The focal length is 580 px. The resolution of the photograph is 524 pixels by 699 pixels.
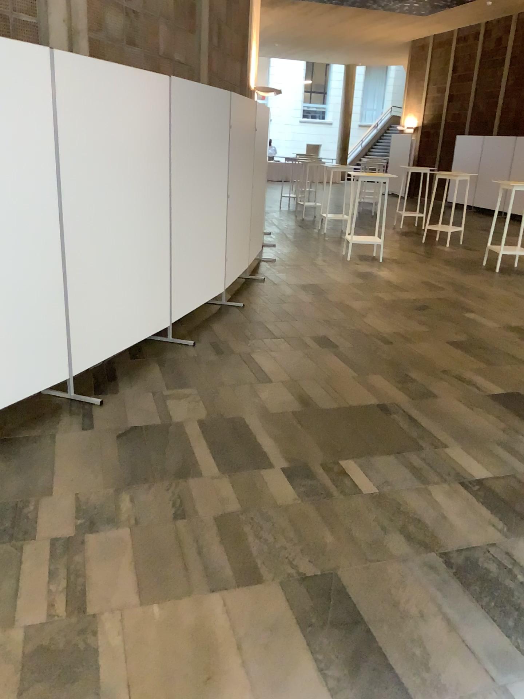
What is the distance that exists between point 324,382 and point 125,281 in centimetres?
152

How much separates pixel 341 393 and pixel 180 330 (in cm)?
165

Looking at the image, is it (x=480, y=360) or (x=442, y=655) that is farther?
(x=480, y=360)

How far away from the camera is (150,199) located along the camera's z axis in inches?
159

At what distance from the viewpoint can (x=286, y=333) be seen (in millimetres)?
4965

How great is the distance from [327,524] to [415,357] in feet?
7.71

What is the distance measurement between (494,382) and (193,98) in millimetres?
3075

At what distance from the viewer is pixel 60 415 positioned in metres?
3.37

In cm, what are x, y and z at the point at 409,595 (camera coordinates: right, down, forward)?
(54, 91, 213)

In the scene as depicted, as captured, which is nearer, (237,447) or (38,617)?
(38,617)

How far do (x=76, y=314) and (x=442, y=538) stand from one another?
7.67 ft

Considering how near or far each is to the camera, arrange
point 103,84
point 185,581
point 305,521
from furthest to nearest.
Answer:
point 103,84 > point 305,521 > point 185,581

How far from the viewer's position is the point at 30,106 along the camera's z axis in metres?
2.88

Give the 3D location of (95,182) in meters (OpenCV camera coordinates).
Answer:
(-0.99, -0.97, 3.42)

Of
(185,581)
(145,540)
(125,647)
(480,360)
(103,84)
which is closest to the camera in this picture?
(125,647)

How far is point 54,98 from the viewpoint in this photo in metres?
3.00

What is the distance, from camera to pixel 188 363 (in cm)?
423

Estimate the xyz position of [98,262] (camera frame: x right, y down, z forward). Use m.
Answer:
(-1.01, -0.52, 3.56)

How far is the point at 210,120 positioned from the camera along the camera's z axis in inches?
186

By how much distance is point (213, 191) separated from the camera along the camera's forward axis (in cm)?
498

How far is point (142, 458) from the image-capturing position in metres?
2.96

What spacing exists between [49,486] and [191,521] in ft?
2.35

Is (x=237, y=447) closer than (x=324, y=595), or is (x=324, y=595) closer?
(x=324, y=595)
